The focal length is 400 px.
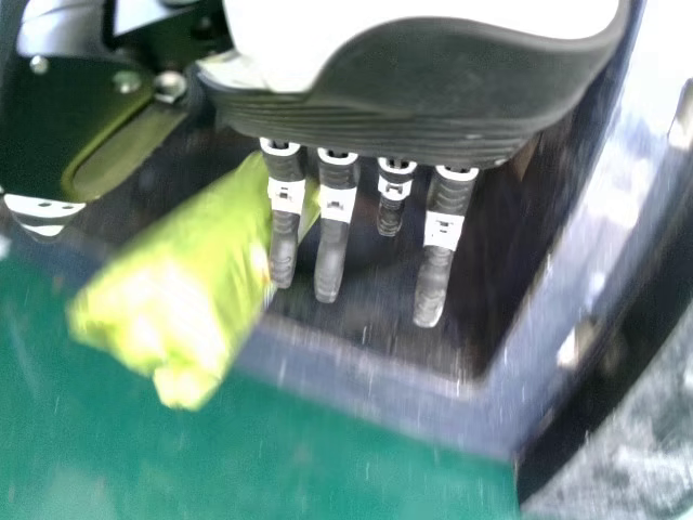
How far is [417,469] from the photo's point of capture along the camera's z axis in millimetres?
166

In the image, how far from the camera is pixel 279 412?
179mm

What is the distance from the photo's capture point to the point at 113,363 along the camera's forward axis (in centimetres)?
17.5

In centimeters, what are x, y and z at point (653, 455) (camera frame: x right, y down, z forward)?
(11.7, 8.9, 11.4)

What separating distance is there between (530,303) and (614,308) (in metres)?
0.034

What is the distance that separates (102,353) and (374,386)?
0.144m

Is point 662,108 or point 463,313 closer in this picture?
point 662,108

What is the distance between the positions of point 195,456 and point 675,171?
220mm

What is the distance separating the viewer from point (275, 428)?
17.1 cm

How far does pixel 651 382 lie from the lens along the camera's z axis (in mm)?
106

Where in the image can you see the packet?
(179, 294)

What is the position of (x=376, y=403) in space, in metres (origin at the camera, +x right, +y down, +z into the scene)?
(0.007, 0.080, 0.176)

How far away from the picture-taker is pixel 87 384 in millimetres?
159

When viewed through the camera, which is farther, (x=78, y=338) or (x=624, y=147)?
(x=78, y=338)

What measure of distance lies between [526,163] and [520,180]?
0.011 metres

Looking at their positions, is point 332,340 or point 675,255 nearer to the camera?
point 675,255

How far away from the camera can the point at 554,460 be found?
0.135m

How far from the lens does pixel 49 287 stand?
20.1cm
